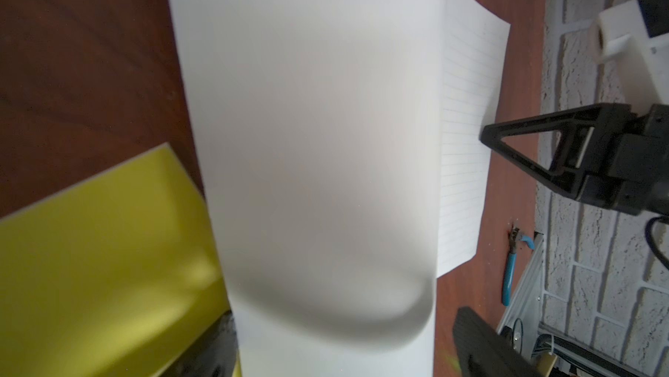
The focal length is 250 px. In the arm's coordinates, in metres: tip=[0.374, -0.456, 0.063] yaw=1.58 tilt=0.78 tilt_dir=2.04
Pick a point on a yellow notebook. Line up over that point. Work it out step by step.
Yellow notebook: pixel (112, 295)
Spot straight below the gripper: (300, 272)
Gap right in the picture ≈ -0.066 m
Gap up in the picture ≈ 0.018 m, after correcting for the viewing angle (in raw pixels, the point is below the landing spot)
Picture right, in the arm's axes = (cos(yaw), sin(yaw)) = (cos(1.58), sin(1.58)) = (-0.009, 1.000)
Picture up, in the arm's axes = (-sin(yaw), cos(yaw)) = (-1.000, -0.009)
Move = gap right × picture right + gap up × picture up = -0.066 × (-0.009, 1.000) + 0.018 × (-1.000, -0.009) = (-0.017, -0.066) m
Target = tip + move = (0.374, -0.456) + (-0.017, -0.066) = (0.357, -0.522) m
Length of the move = √((-0.017)² + (-0.066)²) = 0.068 m
Lined up before moving (within 0.02 m)? 0.068 ≥ 0.02, so no
